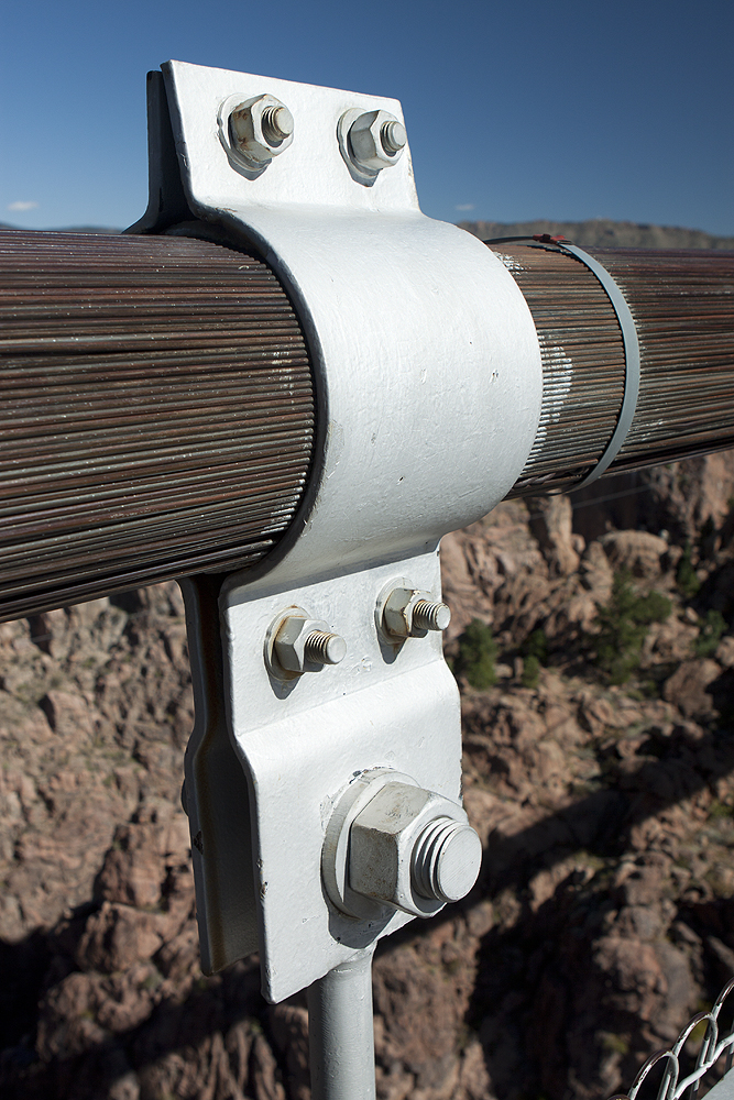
Q1. Along its longest axis, how long is the white painted clamp seen at (358, 510) in mm? Reply in plain English.
A1. It's about 709 millimetres long.

Q2. Verify: width of the threaded bolt end seen at (446, 860) > 120 millimetres? (Y/N)
A2. N

Q3. Would the white painted clamp seen at (358, 510) make it through a 100 millimetres-wide passage? (Y/N)
A3. N

